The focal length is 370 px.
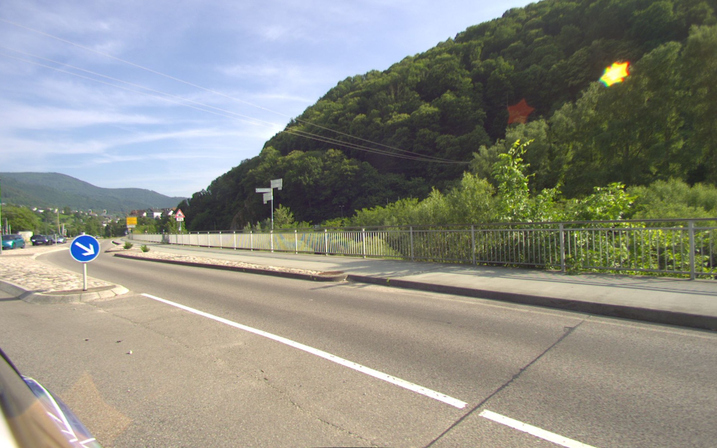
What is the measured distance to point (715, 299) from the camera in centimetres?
531

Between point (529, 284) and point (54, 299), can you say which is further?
point (54, 299)

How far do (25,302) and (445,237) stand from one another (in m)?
11.5

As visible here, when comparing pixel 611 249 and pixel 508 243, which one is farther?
pixel 508 243

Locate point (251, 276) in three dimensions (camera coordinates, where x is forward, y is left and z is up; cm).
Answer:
(1134, 308, -159)

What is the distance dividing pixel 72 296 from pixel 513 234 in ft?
35.3

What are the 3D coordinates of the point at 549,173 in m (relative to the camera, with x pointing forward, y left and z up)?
(65.75, -34.78, 8.53)

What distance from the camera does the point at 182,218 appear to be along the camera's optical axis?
34.6 m

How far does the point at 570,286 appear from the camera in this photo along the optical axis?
6707 mm

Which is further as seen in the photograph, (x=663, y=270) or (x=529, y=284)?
(x=663, y=270)

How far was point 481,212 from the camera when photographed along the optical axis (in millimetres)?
11064

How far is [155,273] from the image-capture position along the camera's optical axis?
13.0 meters

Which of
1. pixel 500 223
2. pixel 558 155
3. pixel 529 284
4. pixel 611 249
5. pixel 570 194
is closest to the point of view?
pixel 529 284

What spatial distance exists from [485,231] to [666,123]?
61.2 meters

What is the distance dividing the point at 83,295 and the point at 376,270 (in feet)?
22.4

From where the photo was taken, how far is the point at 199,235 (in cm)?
2854

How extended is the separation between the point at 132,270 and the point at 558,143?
6978 cm

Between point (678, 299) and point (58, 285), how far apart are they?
1228 centimetres

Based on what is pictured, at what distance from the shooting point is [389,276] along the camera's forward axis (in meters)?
9.33

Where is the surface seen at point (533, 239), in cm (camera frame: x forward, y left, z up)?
(981, -476, -44)

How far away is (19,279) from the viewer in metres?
10.1

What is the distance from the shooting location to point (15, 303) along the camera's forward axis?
299 inches

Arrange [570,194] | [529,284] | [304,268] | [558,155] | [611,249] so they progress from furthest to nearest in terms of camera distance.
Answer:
[558,155] → [304,268] → [570,194] → [611,249] → [529,284]
